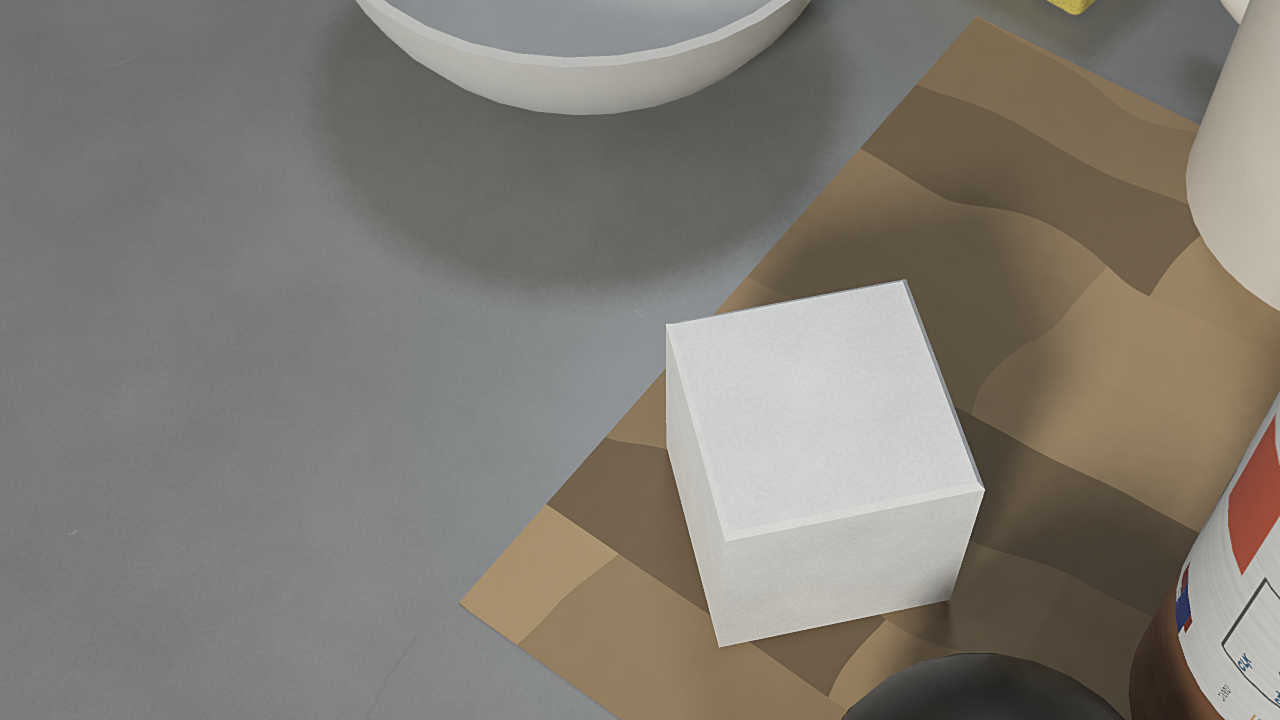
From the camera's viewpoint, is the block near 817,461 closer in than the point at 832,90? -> yes
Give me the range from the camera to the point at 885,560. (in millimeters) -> 343 mm
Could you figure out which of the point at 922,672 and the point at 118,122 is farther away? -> the point at 118,122
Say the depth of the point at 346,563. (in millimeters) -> 376 mm
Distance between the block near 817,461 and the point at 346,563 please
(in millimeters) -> 114 mm
